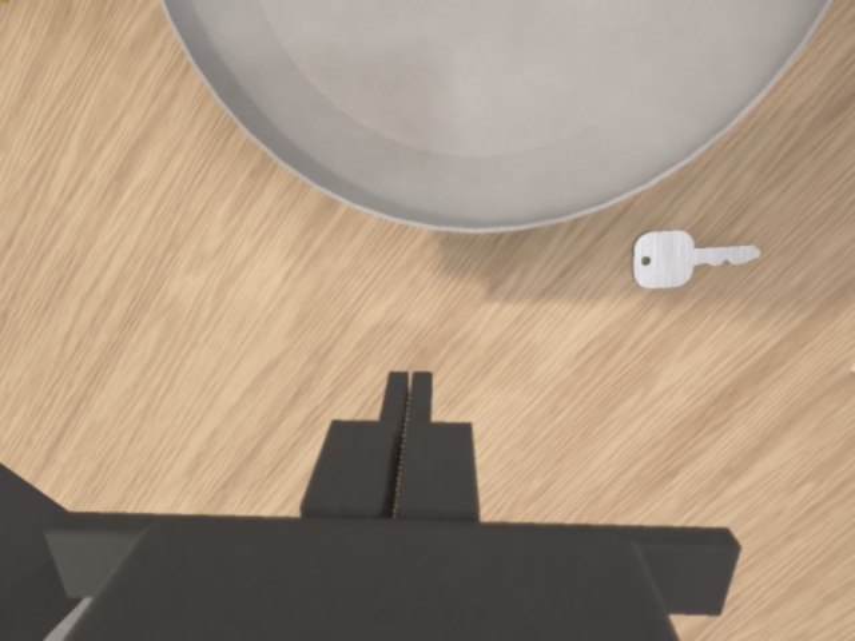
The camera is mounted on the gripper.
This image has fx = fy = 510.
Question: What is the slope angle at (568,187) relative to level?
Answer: 33 degrees

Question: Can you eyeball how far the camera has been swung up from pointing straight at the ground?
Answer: 15 degrees

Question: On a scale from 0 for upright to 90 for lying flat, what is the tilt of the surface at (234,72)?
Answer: 53 degrees

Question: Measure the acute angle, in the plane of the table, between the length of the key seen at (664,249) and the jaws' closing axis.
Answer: 5 degrees

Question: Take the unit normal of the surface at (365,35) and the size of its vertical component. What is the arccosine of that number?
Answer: 0 degrees

